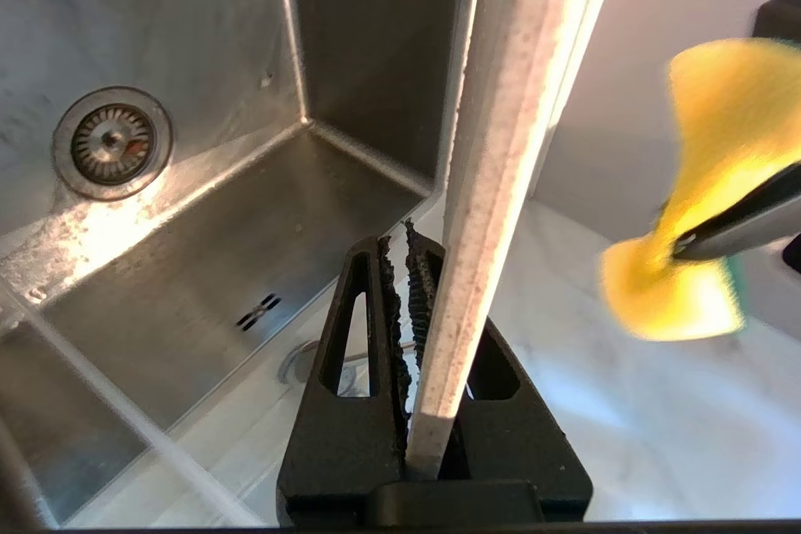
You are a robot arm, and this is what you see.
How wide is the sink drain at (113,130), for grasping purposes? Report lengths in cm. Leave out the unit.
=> 11.6
